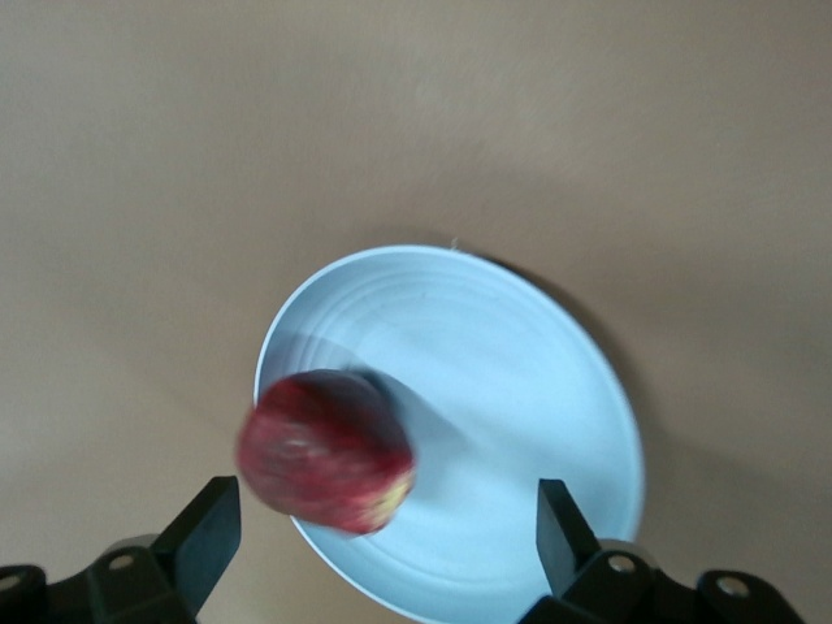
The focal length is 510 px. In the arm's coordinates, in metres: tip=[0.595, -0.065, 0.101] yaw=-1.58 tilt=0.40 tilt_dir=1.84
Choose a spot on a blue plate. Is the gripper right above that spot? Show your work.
Blue plate: pixel (520, 429)
Going straight down, the gripper lands at: (470, 410)
Error right in the picture ~ 0.025 m
Error up in the picture ~ -0.006 m
Picture right, in the arm's axes = (cos(yaw), sin(yaw)) = (cos(-1.58), sin(-1.58)) = (-0.009, -1.000)
Picture up, in the arm's axes = (-sin(yaw), cos(yaw)) = (1.000, -0.009)
Move = error right * picture right + error up * picture up = 0.025 * (-0.009, -1.000) + (-0.006) * (1.000, -0.009) = (-0.006, -0.025) m
New position = tip + move = (0.595, -0.065) + (-0.006, -0.025) = (0.589, -0.090) m
Distance to move = sqrt((-0.006)**2 + (-0.025)**2) = 0.026 m
Lined up (within 0.02 m)? 0.026 >= 0.02, so no
